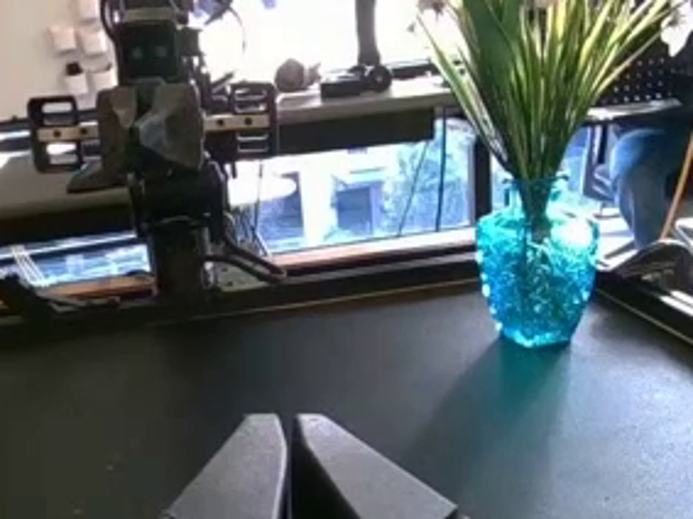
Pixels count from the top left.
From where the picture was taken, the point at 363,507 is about 3 inches away.
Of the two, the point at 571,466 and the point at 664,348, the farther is the point at 664,348.
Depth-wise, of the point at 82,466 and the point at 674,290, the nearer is the point at 82,466.
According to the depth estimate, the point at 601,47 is 23 inches from the camera.
